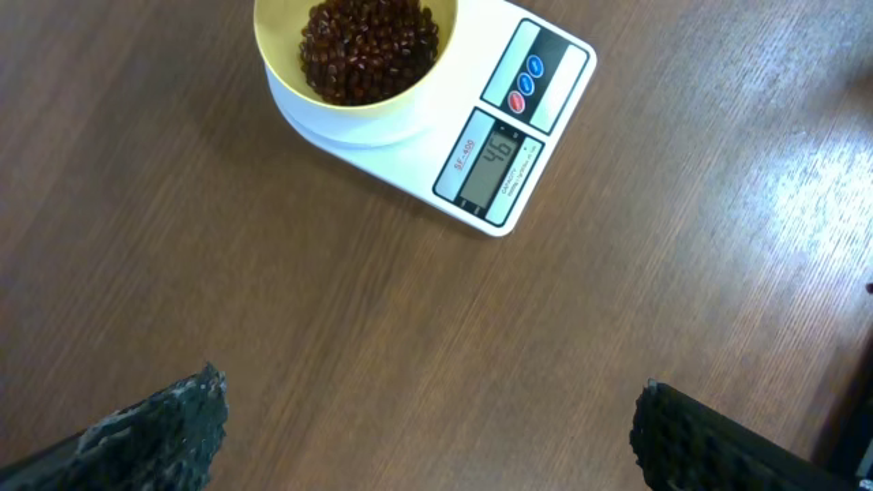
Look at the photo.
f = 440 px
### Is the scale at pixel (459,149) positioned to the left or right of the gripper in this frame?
Right.

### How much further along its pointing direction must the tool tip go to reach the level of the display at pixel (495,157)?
0.232 metres.

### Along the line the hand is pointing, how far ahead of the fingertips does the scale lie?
0.233 metres.

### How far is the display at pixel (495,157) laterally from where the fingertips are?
Right: 0.040 metres.

